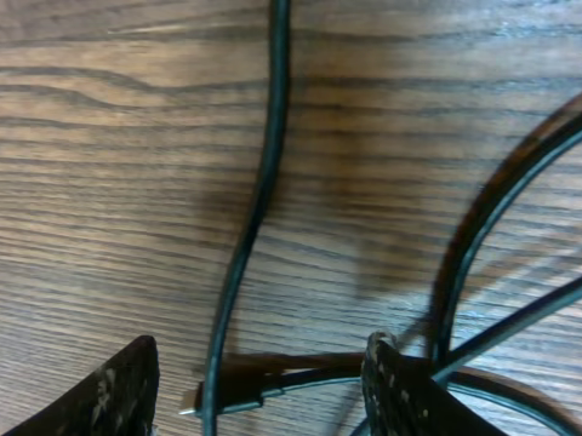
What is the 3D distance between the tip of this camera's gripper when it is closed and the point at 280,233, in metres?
0.034

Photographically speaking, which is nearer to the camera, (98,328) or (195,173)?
(195,173)

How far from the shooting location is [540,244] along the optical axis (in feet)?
0.317

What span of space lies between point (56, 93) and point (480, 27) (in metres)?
0.112

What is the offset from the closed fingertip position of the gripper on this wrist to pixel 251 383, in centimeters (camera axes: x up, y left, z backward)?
(-2.0, 0.6, -3.4)

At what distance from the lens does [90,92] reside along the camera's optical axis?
108mm

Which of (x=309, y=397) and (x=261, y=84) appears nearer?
(x=261, y=84)

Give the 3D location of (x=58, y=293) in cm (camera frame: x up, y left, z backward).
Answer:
(-2.8, 8.5, -13.7)

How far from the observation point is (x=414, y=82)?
0.297 feet

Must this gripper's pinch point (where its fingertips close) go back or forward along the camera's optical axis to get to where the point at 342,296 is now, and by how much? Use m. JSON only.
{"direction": "forward", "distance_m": 0.018}

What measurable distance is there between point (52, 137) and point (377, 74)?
0.317ft

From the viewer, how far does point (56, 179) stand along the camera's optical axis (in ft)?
0.396

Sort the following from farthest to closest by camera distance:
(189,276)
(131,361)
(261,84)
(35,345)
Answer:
1. (35,345)
2. (189,276)
3. (261,84)
4. (131,361)

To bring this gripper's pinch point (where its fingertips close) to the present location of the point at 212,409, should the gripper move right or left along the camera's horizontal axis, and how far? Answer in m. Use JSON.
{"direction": "left", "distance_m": 0.019}

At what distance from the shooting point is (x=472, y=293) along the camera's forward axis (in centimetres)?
10.4

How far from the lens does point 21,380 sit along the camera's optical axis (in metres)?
0.160

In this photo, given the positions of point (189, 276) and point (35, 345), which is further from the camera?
point (35, 345)

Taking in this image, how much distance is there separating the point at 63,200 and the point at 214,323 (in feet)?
0.207

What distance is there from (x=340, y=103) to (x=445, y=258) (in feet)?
0.155

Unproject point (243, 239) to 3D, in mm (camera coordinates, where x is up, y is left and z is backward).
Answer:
(-6, 14, -112)

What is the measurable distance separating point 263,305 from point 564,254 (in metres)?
0.078

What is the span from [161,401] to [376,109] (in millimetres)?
126

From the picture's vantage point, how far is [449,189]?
0.097 meters

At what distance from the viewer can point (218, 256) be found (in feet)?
0.384

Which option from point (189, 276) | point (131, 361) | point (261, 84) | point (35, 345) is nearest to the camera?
point (131, 361)

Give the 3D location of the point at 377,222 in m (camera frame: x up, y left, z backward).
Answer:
(-0.001, -0.022, -0.103)

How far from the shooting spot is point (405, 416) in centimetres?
6.9
